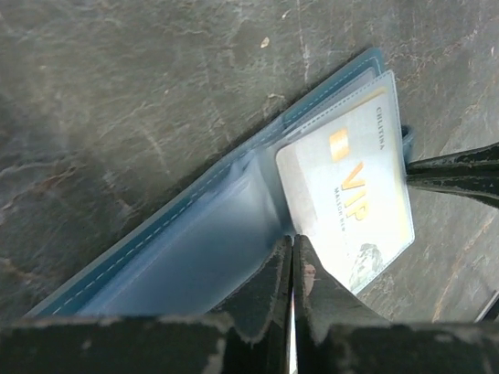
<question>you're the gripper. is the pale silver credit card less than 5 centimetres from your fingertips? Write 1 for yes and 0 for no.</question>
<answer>1</answer>
